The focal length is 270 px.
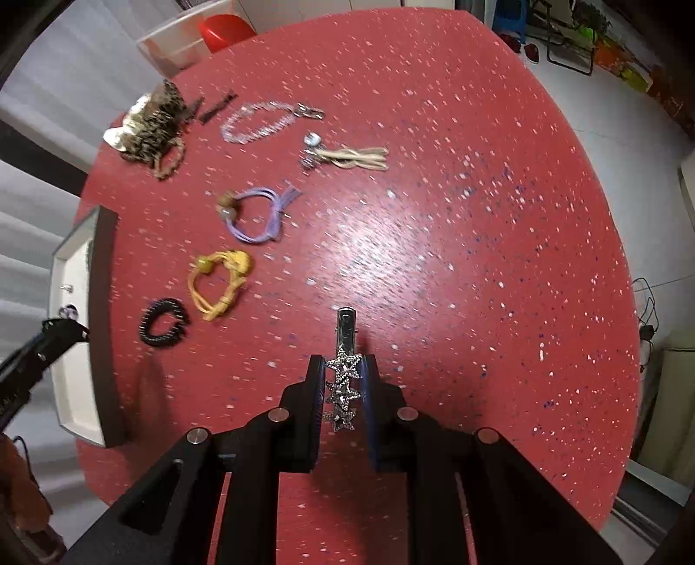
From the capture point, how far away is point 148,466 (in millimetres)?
186

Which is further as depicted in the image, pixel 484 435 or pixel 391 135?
pixel 391 135

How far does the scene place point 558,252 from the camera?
0.15 m

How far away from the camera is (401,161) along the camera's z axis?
0.588ft

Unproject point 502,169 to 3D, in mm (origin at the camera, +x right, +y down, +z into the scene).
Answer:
(128, -99, 163)

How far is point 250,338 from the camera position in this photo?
0.18 meters

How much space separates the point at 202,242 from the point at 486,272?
22.2 cm

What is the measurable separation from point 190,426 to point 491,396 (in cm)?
23.5

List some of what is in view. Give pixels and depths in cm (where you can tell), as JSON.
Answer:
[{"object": "star clip", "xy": [343, 383], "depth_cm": 12.0}, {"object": "black coil tie", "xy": [164, 322]}]

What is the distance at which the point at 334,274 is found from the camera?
176 mm

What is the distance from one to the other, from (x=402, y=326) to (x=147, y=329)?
0.22m

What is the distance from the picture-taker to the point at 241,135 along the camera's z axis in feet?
0.70

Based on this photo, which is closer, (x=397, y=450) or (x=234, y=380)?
(x=397, y=450)

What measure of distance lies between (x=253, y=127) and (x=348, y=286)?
187 mm

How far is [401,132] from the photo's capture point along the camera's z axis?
18.3cm

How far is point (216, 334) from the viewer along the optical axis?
0.19 metres

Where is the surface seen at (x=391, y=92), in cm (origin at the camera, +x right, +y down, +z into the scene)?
(4.8, -18.9, 19.2)

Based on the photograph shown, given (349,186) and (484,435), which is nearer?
(484,435)
